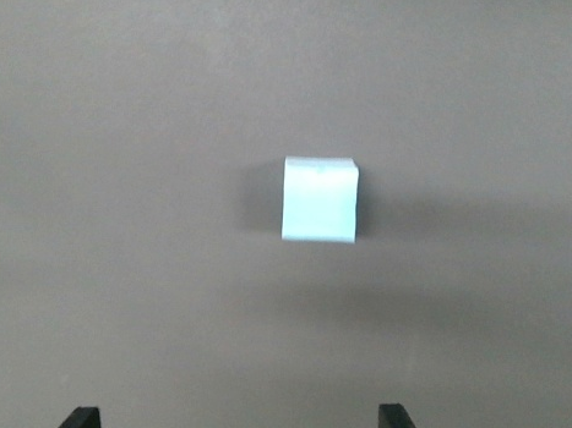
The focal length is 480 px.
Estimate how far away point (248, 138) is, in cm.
43.1
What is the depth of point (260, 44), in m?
0.404
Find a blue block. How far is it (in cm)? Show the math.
Location: (321, 185)
Endpoints: (283, 197), (355, 201)
Apparent size = sqrt((355 - 283)^2 + (201 - 197)^2) = 72 px
Real size: about 5.8 cm
Distance = focal length * real size / apparent size = 480 * 5.8 / 72 = 38.7 cm
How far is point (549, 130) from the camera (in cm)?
41.0
